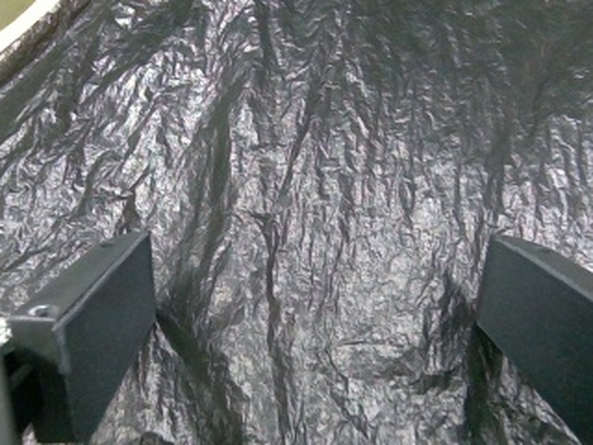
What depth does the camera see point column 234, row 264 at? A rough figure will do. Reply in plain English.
Roughly 0.13 meters from the viewpoint.
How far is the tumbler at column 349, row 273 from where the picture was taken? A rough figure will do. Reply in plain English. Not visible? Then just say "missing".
missing
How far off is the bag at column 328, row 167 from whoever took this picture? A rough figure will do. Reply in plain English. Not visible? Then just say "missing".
About 0.14 meters.
